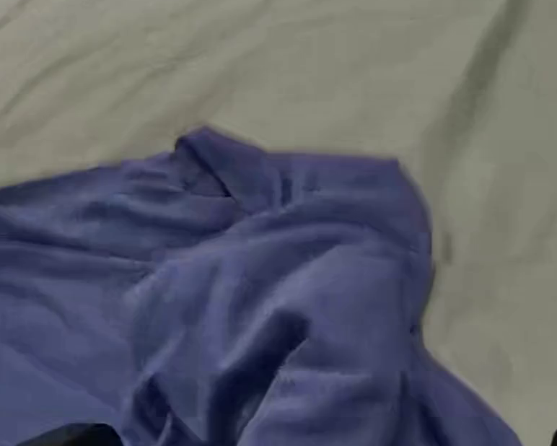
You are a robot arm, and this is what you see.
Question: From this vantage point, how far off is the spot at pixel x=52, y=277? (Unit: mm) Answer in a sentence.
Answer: I'd say 210mm.

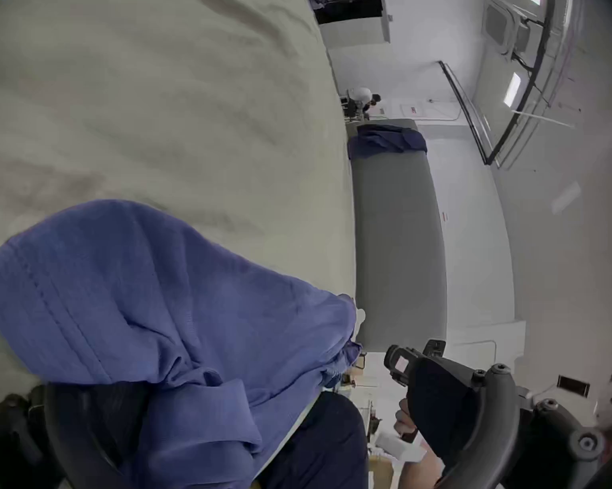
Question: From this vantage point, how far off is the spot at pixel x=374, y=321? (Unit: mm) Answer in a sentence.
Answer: I'd say 1079mm.

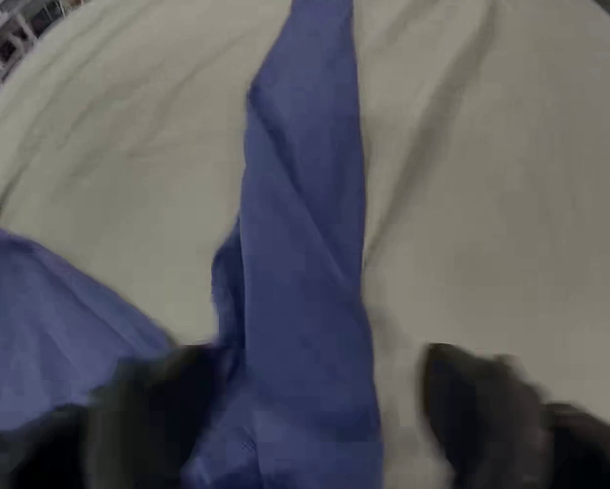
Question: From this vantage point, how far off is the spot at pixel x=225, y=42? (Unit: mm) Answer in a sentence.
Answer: I'd say 204mm.

